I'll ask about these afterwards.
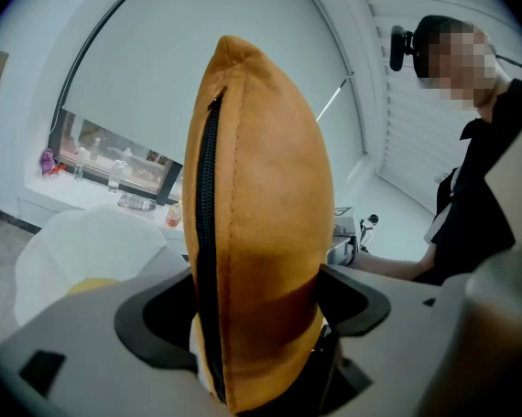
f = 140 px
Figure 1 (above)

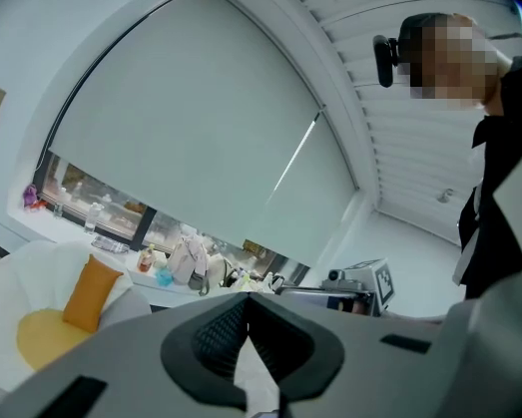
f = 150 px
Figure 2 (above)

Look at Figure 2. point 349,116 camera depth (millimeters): 1520
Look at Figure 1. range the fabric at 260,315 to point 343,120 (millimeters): 2062
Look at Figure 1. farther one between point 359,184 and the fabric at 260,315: point 359,184
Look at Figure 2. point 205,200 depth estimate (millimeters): 1089
